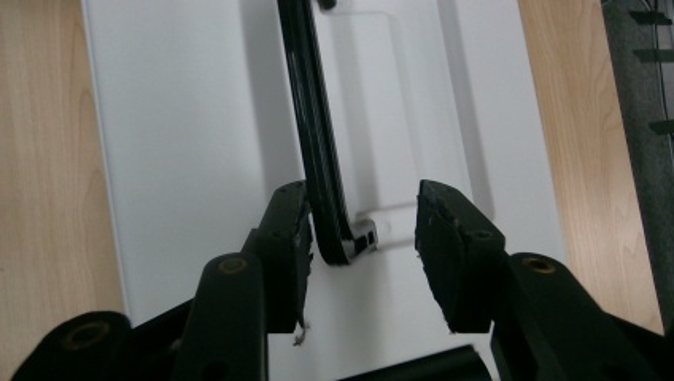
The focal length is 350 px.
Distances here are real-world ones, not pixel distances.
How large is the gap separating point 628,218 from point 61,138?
494 mm

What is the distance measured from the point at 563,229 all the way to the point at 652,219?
1.180m

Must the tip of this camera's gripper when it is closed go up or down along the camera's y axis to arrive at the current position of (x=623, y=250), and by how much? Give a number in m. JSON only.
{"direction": "down", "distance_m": 0.052}

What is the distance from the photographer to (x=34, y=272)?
233 millimetres

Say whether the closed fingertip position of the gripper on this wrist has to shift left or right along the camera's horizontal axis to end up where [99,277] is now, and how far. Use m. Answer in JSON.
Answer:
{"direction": "left", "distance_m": 0.175}

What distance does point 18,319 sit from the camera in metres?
0.229

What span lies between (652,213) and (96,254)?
4.998 feet

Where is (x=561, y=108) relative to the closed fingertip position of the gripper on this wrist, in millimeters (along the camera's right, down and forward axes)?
(208, -85, 218)

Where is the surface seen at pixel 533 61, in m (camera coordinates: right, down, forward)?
(0.188, -0.124, 0.328)

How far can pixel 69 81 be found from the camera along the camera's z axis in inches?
9.67

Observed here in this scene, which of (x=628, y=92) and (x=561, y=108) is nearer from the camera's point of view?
(x=561, y=108)

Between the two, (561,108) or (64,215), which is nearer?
(64,215)

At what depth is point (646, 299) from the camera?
333mm

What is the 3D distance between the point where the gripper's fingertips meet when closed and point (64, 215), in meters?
0.236

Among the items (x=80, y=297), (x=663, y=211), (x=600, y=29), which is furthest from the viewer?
(x=663, y=211)

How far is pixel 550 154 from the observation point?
0.324 meters

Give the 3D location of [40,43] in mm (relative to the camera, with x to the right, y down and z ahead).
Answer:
(-210, -104, 243)

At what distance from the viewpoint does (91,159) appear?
9.65 inches

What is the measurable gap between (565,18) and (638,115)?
114.5cm

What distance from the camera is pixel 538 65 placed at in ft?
1.080

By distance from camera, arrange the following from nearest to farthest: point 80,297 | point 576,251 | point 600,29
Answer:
point 80,297, point 576,251, point 600,29

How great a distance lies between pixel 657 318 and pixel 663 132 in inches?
47.80

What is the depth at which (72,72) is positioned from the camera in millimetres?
246

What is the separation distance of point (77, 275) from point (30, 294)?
0.029 meters

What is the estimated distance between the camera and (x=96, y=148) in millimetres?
247

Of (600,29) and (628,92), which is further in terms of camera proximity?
(628,92)

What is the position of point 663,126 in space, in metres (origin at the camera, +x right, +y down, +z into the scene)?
(1.124, -0.220, 1.180)
